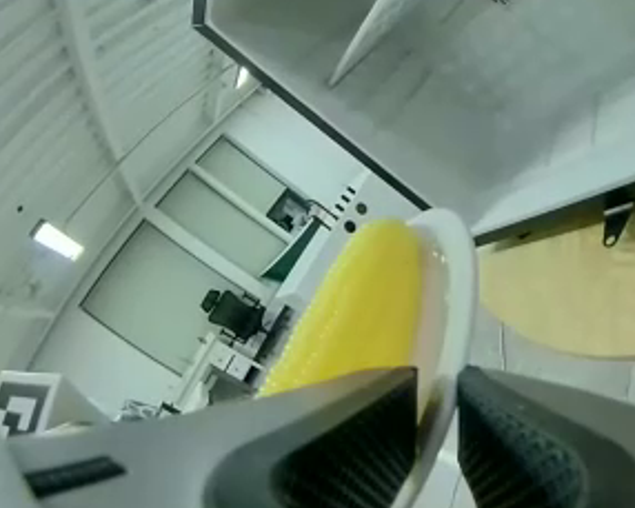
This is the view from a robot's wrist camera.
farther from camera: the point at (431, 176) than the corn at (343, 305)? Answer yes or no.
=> Yes
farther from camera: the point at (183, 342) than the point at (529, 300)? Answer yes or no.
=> Yes
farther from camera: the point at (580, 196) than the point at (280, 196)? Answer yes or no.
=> No
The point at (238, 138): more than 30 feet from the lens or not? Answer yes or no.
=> No
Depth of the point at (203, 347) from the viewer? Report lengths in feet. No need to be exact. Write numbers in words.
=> Sixteen feet
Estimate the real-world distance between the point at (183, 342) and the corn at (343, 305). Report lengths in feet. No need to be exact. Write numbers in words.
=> Eighteen feet
